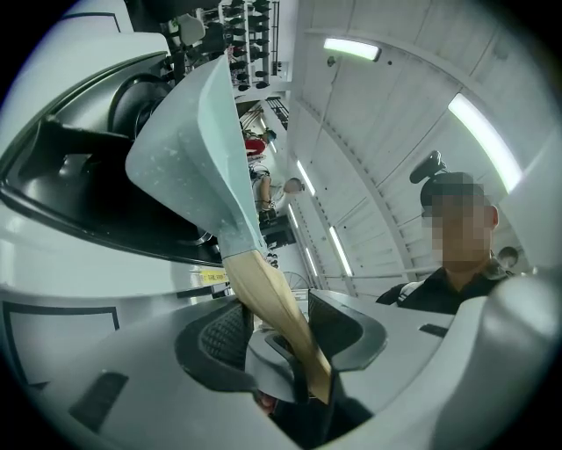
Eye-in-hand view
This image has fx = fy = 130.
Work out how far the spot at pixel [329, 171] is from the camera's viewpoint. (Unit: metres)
Around 2.76 m

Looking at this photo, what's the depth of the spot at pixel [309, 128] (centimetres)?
Around 272 cm

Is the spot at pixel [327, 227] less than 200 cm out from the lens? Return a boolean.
False

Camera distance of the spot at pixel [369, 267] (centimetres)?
Around 236 cm

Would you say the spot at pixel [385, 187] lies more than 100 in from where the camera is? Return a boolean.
False

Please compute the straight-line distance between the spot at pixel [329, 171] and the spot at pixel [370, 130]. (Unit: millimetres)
Around 1292 mm

